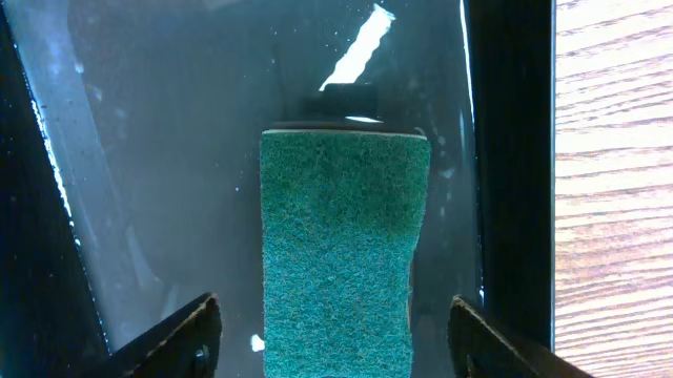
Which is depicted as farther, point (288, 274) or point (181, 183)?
point (181, 183)

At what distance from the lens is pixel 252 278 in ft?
0.493

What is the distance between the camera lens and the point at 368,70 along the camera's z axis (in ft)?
0.432

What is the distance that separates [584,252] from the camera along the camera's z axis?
149 mm

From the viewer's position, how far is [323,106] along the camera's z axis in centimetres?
13.5

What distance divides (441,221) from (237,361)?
4.50 inches

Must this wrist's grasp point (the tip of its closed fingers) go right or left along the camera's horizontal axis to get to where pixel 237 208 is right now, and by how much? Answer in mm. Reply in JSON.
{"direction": "left", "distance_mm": 40}

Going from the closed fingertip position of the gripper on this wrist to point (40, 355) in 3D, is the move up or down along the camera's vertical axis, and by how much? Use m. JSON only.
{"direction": "down", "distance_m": 0.029}

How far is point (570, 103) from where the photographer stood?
135mm

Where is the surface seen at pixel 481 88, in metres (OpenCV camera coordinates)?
(0.056, -0.037, 0.128)

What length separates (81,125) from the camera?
13.7 centimetres

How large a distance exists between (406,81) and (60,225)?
153mm

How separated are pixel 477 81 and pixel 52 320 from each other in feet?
0.626

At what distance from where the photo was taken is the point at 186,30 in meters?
0.129

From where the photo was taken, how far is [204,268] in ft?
0.491

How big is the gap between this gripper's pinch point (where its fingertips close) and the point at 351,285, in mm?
21

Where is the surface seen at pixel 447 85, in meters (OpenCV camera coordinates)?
(0.044, -0.040, 0.132)

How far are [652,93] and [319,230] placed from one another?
0.468 feet

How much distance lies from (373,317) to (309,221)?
0.041m

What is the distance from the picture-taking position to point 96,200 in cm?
14.3

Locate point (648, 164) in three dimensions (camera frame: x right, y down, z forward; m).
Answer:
(0.130, -0.010, 0.140)

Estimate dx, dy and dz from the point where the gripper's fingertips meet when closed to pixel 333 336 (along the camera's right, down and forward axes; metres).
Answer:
(0.000, 0.017, 0.024)

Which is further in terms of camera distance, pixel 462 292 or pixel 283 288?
pixel 462 292

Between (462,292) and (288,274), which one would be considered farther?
(462,292)

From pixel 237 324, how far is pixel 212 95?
0.102m
